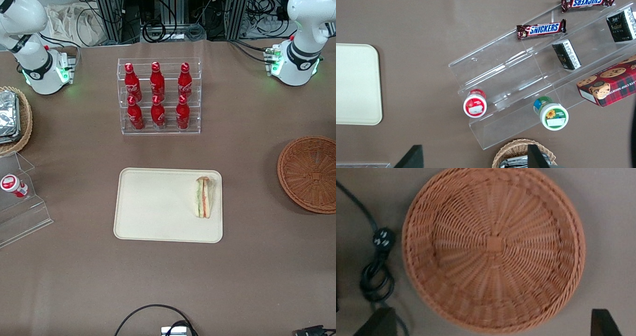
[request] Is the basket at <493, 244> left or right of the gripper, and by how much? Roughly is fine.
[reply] Left: 3 cm.
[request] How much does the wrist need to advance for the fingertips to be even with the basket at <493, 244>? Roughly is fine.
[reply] About 39 cm.
